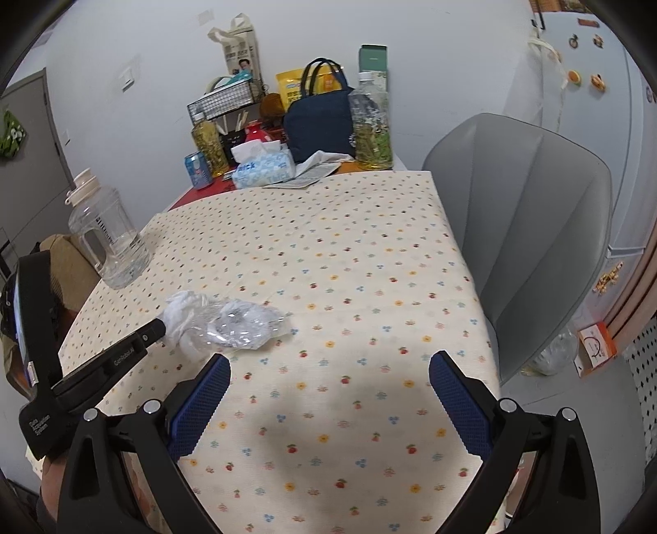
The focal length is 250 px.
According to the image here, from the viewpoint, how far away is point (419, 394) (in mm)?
181

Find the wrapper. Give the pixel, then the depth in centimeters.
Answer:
(241, 324), 21.8 centimeters

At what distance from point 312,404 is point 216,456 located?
0.323 ft

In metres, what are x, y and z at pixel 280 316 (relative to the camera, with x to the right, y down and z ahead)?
(-0.048, 0.036, 0.249)

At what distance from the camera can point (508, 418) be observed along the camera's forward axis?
5.5cm

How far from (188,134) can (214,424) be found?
3.688ft

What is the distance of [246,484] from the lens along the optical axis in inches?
5.58

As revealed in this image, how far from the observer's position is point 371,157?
1.698ft

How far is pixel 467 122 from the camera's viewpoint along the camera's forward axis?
46.1cm

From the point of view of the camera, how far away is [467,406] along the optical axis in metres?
0.07

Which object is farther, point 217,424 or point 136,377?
point 136,377

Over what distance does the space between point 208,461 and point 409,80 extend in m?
1.10

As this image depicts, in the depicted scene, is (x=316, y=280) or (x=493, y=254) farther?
(x=493, y=254)

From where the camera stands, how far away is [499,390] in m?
0.17

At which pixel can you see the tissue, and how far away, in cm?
(185,314), 21.2 cm

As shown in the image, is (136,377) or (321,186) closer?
(136,377)

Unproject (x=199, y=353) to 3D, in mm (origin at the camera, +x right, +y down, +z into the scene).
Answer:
(-130, 72, 224)

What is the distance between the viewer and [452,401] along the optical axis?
0.272 ft

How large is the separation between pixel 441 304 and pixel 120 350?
28.3 cm
